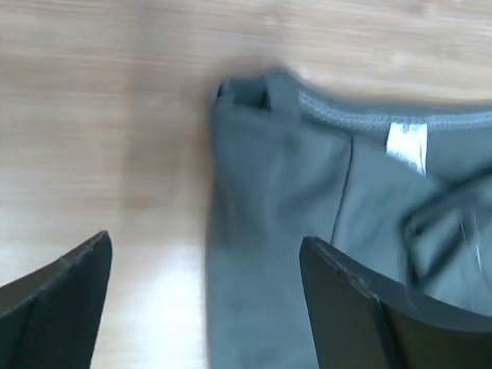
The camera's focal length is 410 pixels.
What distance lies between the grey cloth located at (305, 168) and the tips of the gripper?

63 mm

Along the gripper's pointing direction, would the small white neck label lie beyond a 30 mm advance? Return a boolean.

True

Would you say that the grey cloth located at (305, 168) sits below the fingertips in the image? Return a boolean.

False

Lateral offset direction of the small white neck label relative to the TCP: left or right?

Right

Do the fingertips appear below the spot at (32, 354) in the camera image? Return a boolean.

False

